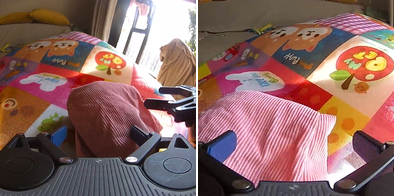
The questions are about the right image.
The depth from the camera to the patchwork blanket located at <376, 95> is 0.300 metres.
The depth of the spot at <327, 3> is 1.032 metres.
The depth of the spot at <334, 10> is 1.030 metres.
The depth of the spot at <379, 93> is 0.299 metres.
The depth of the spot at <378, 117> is 0.274 metres.
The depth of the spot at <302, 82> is 0.420 metres.
